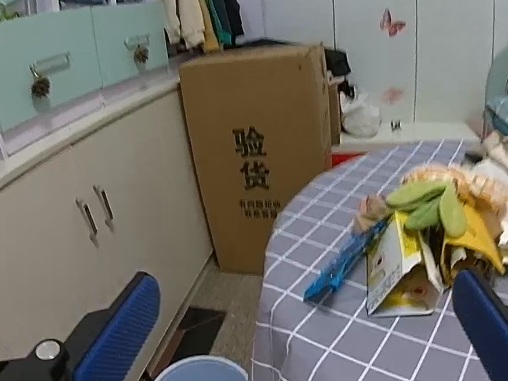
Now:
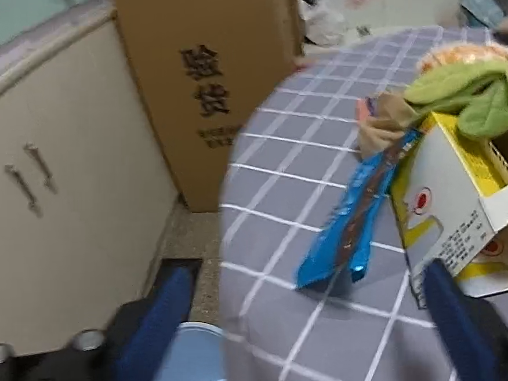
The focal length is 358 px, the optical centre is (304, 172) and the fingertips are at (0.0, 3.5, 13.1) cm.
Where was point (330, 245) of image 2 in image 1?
[324, 277]
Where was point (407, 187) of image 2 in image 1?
[375, 253]
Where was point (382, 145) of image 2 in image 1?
[364, 229]
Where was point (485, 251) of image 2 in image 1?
[413, 292]
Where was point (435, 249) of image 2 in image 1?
[379, 286]
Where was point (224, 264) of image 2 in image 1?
[264, 285]
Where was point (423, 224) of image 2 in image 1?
[377, 273]
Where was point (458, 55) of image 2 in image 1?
[426, 175]
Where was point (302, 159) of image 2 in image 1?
[318, 233]
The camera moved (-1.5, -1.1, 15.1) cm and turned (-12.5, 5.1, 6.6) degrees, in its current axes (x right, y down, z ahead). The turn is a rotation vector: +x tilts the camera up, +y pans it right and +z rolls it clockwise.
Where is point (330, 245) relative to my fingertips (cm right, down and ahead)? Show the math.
In image 1: (324, 277)
Lens distortion: small
With the camera's turn undone = (324, 277) rotated by (12.5, -5.1, -6.6) degrees = (299, 195)
Shift in y = 195 - 245 = -50 px
Pixels from centre = 195 - 172 = 23 px
Depth = (focal length * move down - pixels from centre * move ahead) / shift = (358 * (-1.1) - 23 * 15.1) / (-50) = (-393.8 - 347.3) / (-50) = -741.1 / (-50) = 14.8 cm
Right of the camera = (x - centre x) * depth / focal length = (330 - 304) * 14.8 / 358 = 1.1 cm
Down from the camera = (y - centre y) * depth / focal length = (245 - 172) * 14.8 / 358 = 3.0 cm
From the fingertips = (right, down, depth) - fingertips = (1.1, 3.0, 14.8) - (0.0, 3.5, 13.1) = (1.1, -0.5, 1.7) cm
Is that point where the fingertips would close? no
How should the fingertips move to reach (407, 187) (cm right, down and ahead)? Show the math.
In image 1: (375, 253)
Lens distortion: small
With the camera's turn undone = (375, 253) rotated by (12.5, -5.1, -6.6) degrees = (345, 167)
Shift in x = 345 - 407 = -62 px
Pixels from centre = 345 - 304 = 41 px
Depth = (focal length * move right - pixels from centre * move ahead) / shift = (358 * (-1.5) - 41 * 15.1) / (-62) = (-537 - 619.1) / (-62) = -1156.1 / (-62) = 18.6 cm
Right of the camera ~ 5.6 cm
Down from the camera ~ 0.8 cm
From the fingertips = (right, down, depth) - fingertips = (5.6, 0.8, 18.6) - (0.0, 3.5, 13.1) = (5.6, -2.7, 5.5) cm
Is that point where the fingertips would close? no
